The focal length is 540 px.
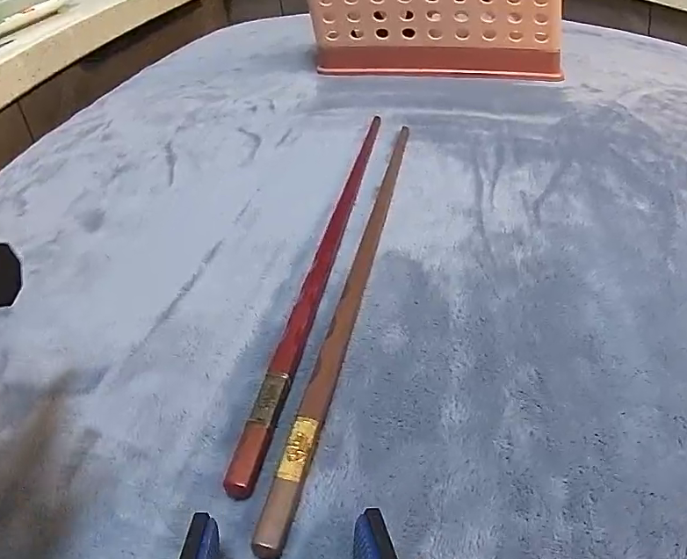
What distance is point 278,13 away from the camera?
33.38 inches

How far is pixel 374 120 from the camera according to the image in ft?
1.016

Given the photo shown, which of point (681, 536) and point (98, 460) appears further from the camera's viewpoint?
point (98, 460)

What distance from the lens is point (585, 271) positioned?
0.630 ft

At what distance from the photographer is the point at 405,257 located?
0.206m

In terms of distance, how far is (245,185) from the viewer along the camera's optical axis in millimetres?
265

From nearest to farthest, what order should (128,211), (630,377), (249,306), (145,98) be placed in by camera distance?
(630,377) → (249,306) → (128,211) → (145,98)

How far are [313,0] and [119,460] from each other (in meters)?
0.349

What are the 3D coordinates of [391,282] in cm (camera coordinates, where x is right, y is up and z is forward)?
(1.7, -0.1, 19.5)

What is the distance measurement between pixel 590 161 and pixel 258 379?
8.08 inches

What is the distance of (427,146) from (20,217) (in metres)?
0.234

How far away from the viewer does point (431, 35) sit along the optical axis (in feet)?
1.197

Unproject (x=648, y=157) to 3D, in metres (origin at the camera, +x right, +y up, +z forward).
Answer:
(0.167, 0.075, 0.263)

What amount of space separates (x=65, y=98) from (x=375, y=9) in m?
0.347

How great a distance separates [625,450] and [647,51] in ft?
1.601

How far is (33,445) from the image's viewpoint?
152 millimetres

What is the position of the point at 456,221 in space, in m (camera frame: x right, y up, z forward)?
(0.046, 0.025, 0.222)

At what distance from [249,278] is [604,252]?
0.140 meters

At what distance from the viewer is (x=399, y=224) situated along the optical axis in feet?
0.733

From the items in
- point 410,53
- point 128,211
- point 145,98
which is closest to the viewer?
point 128,211

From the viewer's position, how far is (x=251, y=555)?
119 millimetres

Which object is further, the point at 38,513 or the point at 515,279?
the point at 515,279

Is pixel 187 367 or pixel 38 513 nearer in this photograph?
pixel 38 513
